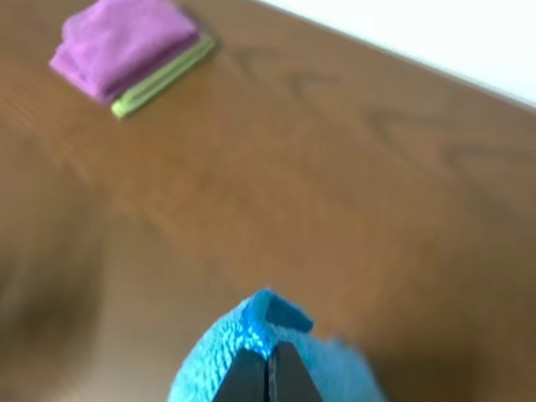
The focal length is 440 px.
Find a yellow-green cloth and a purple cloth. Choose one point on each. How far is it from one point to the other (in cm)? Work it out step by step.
Yellow-green cloth: at (153, 85), depth ~ 52.7 cm
Purple cloth: at (132, 32), depth ~ 51.0 cm
Gap in the image plane ~ 6.0 cm
Depth gap = 52.7 - 51.0 = 1.7 cm
Total distance = sqrt(gap in the image plane**2 + depth gap**2) = sqrt(6.0**2 + 1.7**2) = 6.2 cm
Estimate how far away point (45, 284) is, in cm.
44.4
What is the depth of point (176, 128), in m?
0.522
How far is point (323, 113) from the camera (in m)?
0.507
